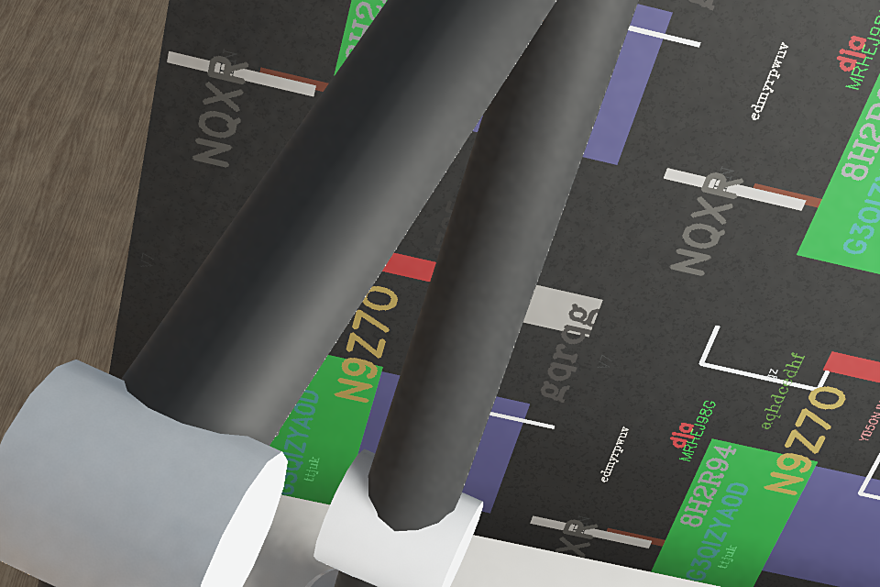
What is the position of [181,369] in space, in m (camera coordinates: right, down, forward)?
(-0.085, 0.025, 0.565)

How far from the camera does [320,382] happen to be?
125.0 cm

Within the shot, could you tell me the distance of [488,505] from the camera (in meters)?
1.317

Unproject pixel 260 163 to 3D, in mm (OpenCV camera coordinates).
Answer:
(-118, -86, 1138)

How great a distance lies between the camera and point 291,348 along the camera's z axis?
0.580 metres

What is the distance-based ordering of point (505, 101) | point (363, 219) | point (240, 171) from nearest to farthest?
point (363, 219)
point (505, 101)
point (240, 171)

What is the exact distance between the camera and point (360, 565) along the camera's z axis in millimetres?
993

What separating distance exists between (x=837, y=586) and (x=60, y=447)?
3.062 feet

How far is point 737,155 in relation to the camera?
3.657 feet

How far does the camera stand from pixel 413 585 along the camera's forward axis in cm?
98.6

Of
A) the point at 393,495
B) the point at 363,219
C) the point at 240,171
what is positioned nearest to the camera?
the point at 363,219

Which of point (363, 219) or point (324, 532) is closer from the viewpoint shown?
point (363, 219)

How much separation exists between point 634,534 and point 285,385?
2.591 ft

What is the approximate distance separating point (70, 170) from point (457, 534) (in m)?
2.014

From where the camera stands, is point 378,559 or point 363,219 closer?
point 363,219

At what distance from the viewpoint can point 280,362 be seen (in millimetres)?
577

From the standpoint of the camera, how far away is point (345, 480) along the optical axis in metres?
0.993

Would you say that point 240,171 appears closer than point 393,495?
No

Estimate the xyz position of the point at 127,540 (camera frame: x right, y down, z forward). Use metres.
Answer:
(-0.097, 0.077, 0.535)

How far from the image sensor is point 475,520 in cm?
101.7

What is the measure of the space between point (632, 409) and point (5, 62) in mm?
2091

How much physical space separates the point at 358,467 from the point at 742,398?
1.171ft

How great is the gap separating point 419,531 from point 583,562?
24.7 centimetres
